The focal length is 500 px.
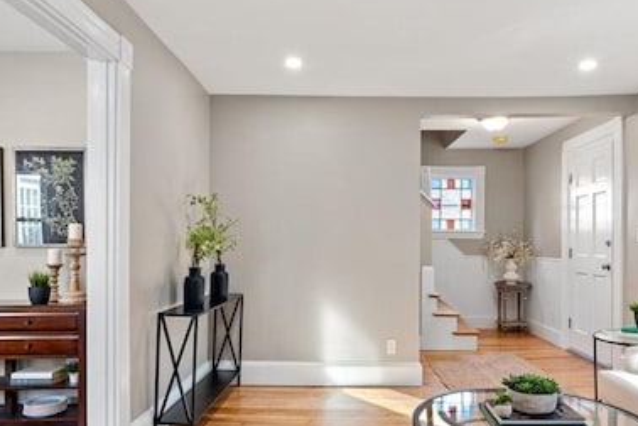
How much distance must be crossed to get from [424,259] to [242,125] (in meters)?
2.66

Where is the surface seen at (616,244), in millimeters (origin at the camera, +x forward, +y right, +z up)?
(4069, 2542, -271)

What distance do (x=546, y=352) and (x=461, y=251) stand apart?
73.3 inches

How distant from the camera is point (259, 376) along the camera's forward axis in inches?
158

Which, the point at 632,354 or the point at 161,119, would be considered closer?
the point at 632,354

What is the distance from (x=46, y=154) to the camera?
11.3 feet

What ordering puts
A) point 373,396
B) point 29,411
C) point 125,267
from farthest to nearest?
point 373,396
point 29,411
point 125,267

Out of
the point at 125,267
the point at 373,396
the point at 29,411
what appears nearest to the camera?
the point at 125,267

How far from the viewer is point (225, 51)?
3.31 meters

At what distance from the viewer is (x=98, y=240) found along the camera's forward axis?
2.53 metres

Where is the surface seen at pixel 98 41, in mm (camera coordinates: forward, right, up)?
(2432, -997, 771)

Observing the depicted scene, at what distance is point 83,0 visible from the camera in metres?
2.34

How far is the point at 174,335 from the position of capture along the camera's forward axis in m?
3.33

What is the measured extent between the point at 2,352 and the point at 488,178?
565 cm

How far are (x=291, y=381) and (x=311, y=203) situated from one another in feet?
4.78

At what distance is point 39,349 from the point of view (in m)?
2.96

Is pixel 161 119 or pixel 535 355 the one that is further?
pixel 535 355

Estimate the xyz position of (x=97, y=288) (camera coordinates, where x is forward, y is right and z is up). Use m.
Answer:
(2.51, -1.09, -0.38)

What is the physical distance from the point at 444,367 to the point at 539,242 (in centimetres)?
252

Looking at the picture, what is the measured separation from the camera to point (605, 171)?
4473mm

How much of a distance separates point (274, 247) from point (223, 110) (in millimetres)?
1187

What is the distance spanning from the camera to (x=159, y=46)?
319cm

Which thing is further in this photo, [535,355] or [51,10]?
[535,355]
